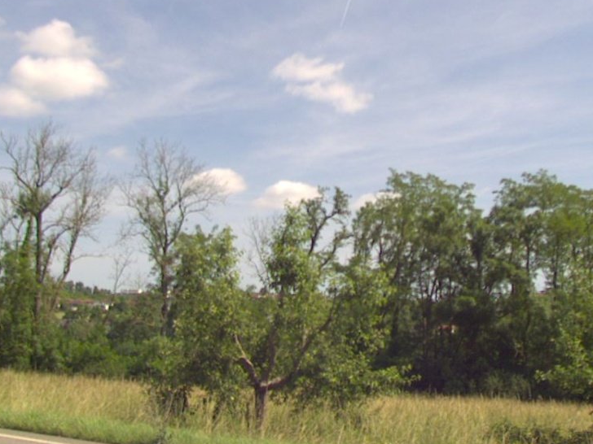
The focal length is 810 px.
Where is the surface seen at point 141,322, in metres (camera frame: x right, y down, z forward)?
(-10.84, 6.84, 56.34)

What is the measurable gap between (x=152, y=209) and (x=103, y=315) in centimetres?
850

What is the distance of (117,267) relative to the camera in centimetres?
6046

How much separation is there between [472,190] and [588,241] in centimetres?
1013

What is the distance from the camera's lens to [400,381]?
601 inches

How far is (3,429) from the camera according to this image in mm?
11307

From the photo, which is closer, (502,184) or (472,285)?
(472,285)

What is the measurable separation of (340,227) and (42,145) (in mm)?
23980

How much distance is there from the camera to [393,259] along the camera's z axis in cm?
6896

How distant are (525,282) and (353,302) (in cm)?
3671

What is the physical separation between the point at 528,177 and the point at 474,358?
12641mm

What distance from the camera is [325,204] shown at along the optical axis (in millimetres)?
62323

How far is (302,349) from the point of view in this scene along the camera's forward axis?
1777 cm

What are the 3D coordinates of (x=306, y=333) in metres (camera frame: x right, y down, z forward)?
(0.20, 2.14, 15.94)

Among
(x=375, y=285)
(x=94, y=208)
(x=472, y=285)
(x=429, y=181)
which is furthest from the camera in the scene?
(x=94, y=208)

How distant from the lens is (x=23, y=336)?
53800 millimetres

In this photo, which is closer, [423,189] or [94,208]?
[423,189]

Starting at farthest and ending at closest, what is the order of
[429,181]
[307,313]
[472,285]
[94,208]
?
[94,208] → [429,181] → [472,285] → [307,313]

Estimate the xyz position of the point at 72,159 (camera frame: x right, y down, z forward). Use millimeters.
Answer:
(-17314, -4643, 63300)

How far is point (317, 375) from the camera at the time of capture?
50.3 ft

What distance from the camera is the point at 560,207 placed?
54.7 metres

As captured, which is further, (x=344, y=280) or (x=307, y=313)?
(x=307, y=313)

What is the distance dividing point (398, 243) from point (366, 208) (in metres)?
9.37
